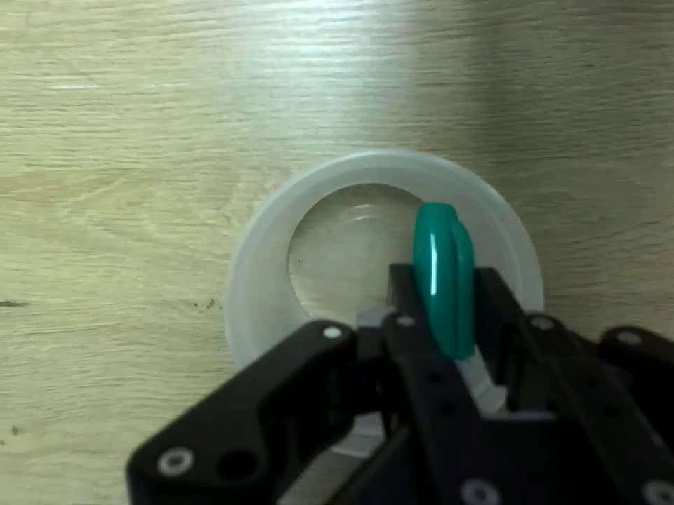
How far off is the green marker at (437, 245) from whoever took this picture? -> 158 millimeters
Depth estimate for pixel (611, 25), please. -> 246 millimeters
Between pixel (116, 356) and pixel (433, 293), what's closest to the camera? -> pixel (433, 293)
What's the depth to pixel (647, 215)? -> 261 millimeters
